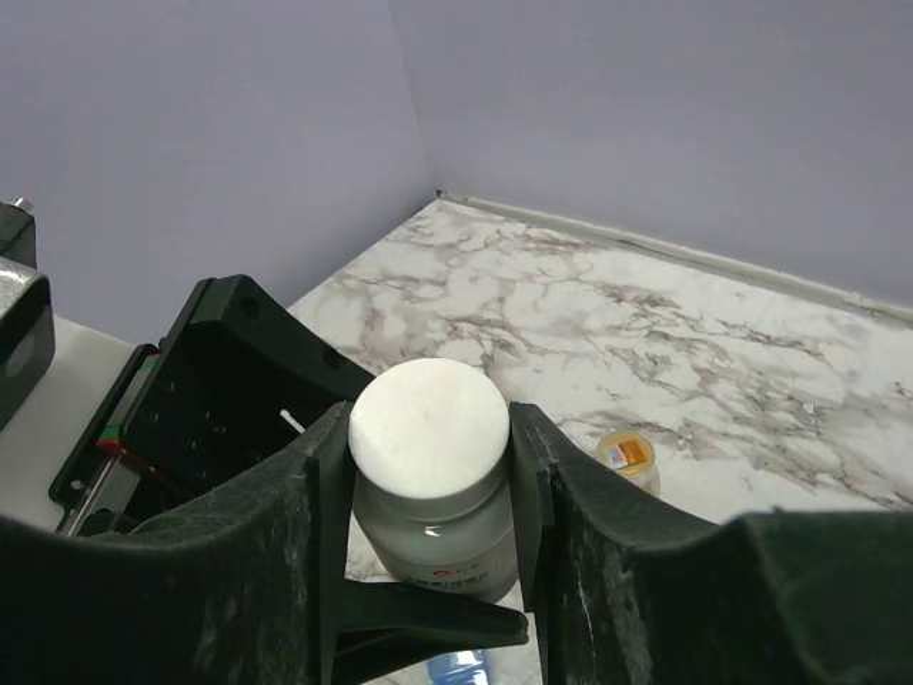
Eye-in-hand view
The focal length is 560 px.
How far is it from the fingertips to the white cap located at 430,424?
Approximately 1.6 cm.
